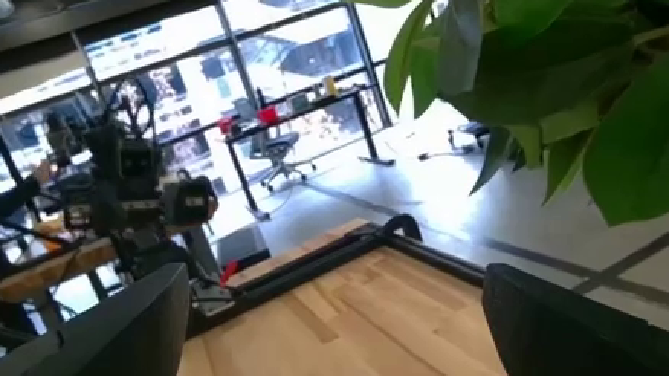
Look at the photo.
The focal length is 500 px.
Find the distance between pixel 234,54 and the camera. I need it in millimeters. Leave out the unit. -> 4577
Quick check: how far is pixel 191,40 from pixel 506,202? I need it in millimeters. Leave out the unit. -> 3015
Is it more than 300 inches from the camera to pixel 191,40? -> no
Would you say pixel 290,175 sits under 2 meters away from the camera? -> no
